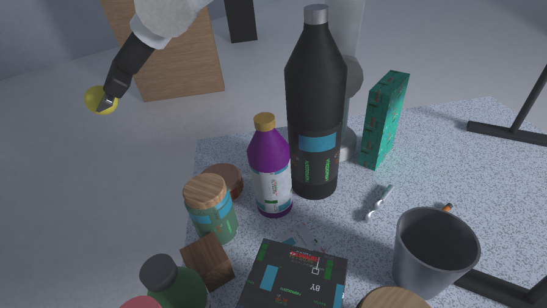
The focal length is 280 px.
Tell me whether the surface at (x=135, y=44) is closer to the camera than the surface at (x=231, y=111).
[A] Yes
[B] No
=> A
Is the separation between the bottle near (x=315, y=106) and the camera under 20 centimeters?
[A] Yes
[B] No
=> B
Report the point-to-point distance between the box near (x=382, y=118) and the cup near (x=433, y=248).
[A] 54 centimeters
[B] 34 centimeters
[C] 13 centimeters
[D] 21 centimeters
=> D
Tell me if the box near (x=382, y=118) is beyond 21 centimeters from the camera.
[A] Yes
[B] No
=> A
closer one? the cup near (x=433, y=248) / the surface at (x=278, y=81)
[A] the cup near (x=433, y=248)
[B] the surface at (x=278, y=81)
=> A
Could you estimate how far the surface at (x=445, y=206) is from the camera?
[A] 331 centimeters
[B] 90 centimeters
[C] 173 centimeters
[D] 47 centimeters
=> D
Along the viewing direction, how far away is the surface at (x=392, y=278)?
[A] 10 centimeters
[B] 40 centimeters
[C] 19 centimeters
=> B
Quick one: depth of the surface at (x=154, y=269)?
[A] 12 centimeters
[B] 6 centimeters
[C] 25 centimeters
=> C
